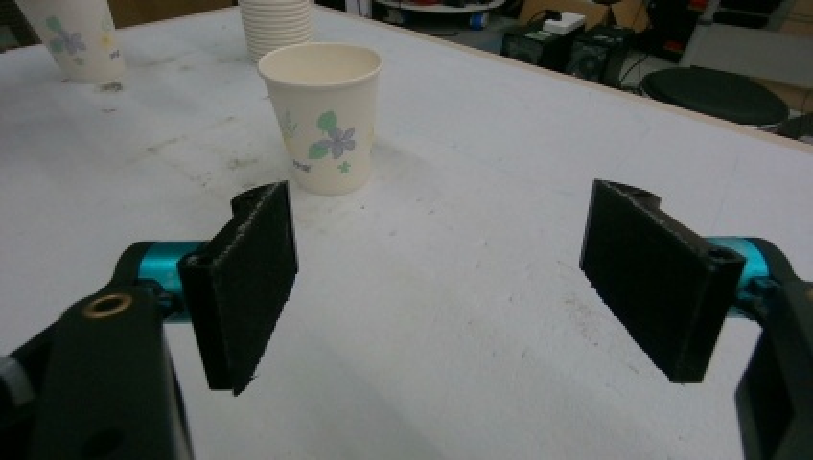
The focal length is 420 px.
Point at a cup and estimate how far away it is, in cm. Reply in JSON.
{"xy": [323, 133], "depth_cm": 24.5}
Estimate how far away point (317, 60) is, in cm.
27.1
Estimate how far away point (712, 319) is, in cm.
7.7
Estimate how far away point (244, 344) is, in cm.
8.3
